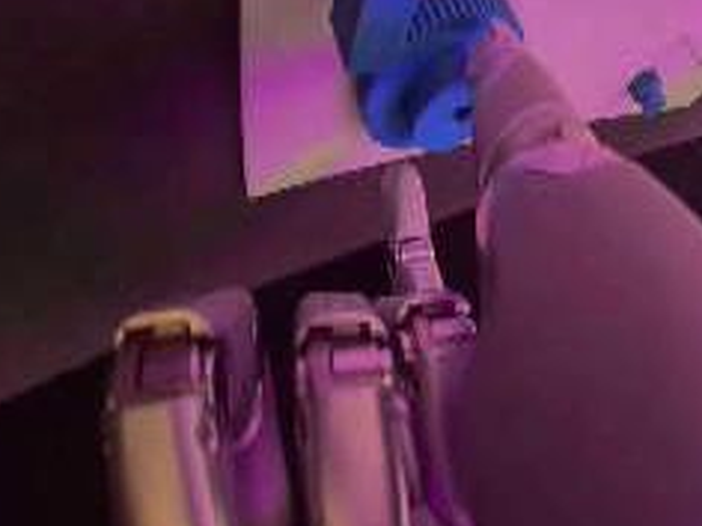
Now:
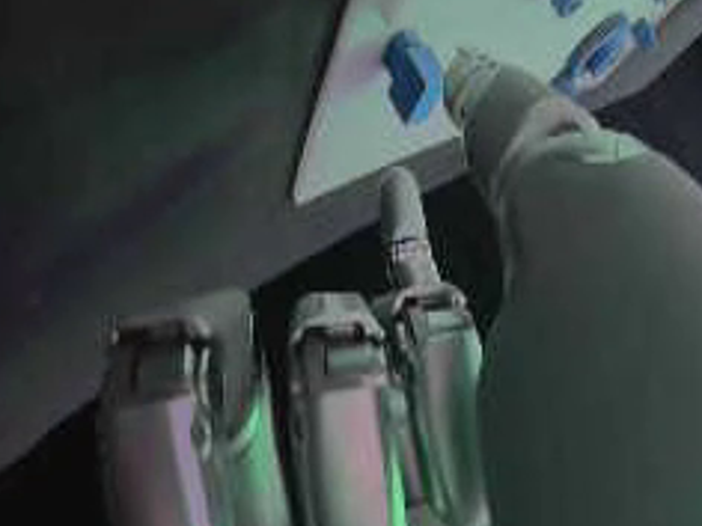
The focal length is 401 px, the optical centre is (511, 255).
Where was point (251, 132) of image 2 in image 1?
[148, 76]
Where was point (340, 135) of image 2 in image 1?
[288, 100]
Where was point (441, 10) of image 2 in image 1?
out of view
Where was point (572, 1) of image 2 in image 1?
out of view
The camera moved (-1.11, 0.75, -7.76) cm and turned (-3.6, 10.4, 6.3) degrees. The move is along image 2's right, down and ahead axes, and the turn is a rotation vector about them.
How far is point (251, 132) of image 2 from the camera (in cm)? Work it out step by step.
Match in image 1: (148, 76)
Lens distortion: too large to triangulate
Estimated depth ≈ 13.2 cm
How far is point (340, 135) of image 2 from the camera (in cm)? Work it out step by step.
Match in image 1: (288, 100)
Lens distortion: too large to triangulate
Estimated depth ≈ 17.3 cm
